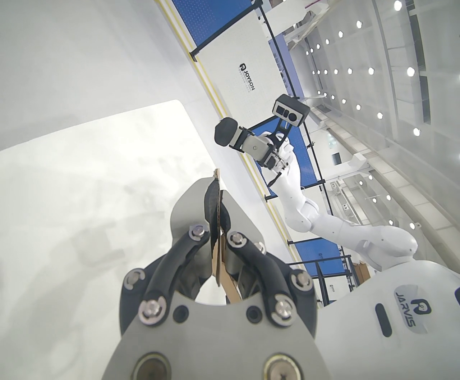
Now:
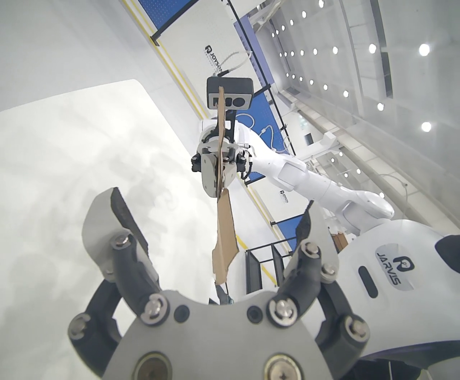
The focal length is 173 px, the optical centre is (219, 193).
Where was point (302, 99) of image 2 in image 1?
[332, 117]
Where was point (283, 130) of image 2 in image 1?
[309, 148]
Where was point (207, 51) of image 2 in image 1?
[242, 68]
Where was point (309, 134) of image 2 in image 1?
[338, 154]
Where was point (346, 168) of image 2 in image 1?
[375, 192]
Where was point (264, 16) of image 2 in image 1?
[300, 35]
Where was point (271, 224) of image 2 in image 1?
[288, 243]
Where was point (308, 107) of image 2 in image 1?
[339, 126]
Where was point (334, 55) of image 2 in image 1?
[369, 76]
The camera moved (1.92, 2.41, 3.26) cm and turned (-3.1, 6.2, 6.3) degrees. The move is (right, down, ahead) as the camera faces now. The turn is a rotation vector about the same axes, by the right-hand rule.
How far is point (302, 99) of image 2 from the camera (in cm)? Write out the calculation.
Same point in image 1: (332, 117)
Lens distortion: small
Without the rotation = (332, 117) rotated by (3.1, -6.2, -6.3) degrees = (301, 100)
Disparity in x = 301 - 302 = -1 px, too small to triangulate
Depth by eye ≈ 579.0 cm
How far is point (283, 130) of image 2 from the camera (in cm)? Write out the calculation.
Same point in image 1: (309, 148)
Lens distortion: small
Without the rotation = (309, 148) rotated by (3.1, -6.2, -6.3) degrees = (282, 132)
Disparity in y = 132 - 130 = 2 px, too small to triangulate
Depth by eye ≈ 296.3 cm
